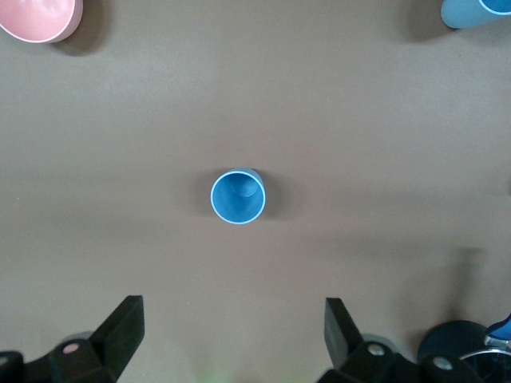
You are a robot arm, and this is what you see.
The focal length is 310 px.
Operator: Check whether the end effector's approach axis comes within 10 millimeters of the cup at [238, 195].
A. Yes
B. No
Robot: B
